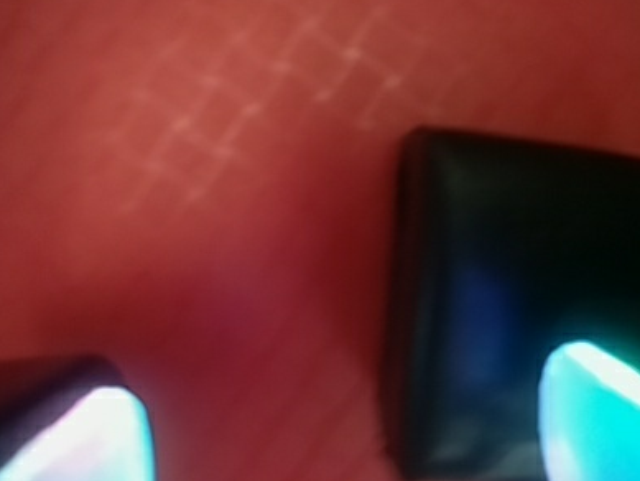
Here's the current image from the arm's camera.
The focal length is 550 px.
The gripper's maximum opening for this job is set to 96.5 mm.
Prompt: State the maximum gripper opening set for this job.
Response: 96.5 mm

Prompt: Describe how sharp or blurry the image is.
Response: Blurry, out of focus

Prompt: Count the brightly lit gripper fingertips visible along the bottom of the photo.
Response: Two

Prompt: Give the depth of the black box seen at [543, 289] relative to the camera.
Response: 6.8 centimetres

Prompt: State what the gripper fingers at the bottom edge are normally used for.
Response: Grasping and holding objects

